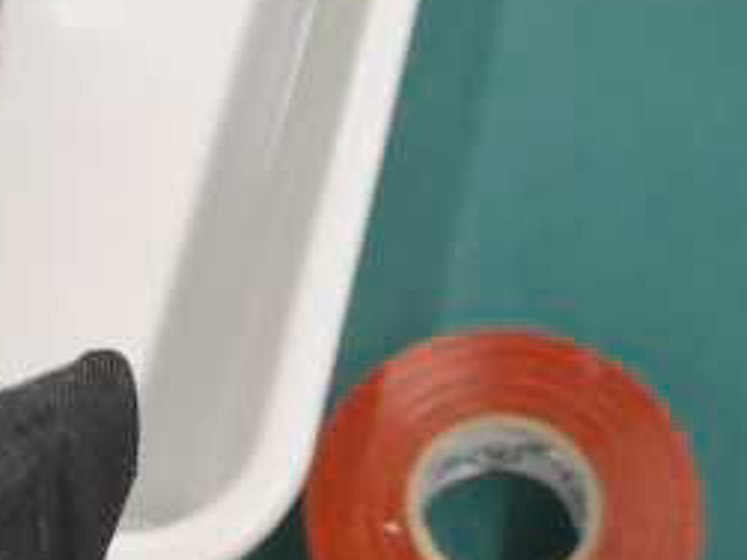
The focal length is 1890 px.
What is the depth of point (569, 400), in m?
0.363
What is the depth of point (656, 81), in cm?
42.1
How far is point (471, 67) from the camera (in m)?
0.422
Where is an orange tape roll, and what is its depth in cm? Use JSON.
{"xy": [474, 403], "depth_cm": 36.1}
